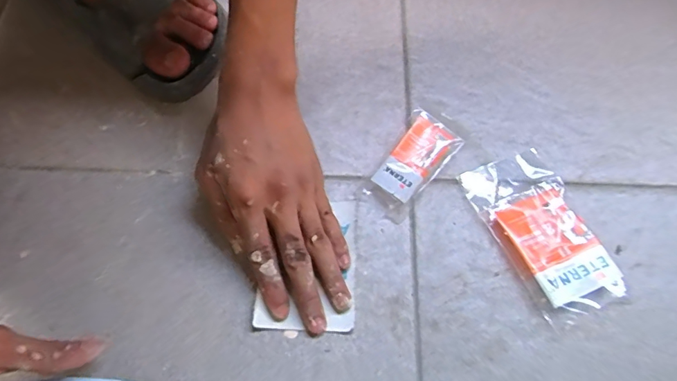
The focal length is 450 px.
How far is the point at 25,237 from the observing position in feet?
1.154

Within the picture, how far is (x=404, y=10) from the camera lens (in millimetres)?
458

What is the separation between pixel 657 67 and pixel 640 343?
26.0 centimetres

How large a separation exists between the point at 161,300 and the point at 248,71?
0.178 metres

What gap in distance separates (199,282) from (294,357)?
0.293 ft

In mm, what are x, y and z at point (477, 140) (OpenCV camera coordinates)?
(119, -42, 387)

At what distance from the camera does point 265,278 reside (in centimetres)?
31.8

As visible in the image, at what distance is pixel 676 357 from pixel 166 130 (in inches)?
16.86

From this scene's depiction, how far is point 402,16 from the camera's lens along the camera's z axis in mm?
452

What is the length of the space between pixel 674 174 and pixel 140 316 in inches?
17.44

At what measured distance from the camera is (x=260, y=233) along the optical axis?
31.5 centimetres

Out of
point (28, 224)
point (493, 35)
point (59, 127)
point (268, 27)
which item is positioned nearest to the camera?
point (268, 27)

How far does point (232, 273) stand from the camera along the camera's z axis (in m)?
0.337

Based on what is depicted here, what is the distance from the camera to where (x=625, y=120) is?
1.301 feet

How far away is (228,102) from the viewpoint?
0.323m

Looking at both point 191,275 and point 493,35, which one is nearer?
point 191,275

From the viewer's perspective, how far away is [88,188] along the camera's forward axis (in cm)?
36.8

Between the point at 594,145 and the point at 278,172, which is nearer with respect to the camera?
the point at 278,172

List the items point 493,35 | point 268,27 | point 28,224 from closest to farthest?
point 268,27, point 28,224, point 493,35

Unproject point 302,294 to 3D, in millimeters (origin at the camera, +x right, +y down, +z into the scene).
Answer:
(-25, 73, 316)

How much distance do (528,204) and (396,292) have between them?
127 mm

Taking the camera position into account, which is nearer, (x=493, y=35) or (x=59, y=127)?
(x=59, y=127)

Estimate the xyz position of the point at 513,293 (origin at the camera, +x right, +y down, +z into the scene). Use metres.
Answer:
(0.130, 0.076, 0.334)
